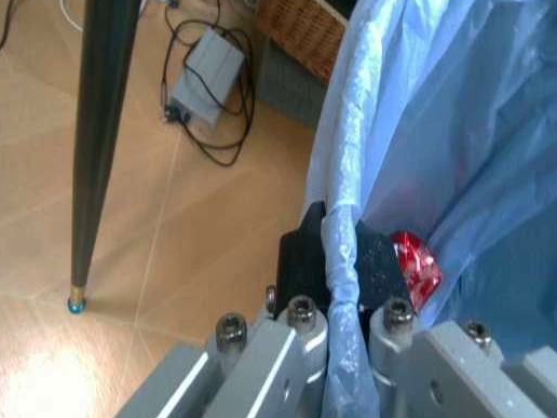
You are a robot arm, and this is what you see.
measured depth of the black table leg at pixel (103,124) = 431 mm
distance between the red wrapper at pixel (416,264) and pixel (415,254) = 6 mm
further back: pixel (194,204) or the red wrapper at pixel (416,264) = pixel (194,204)
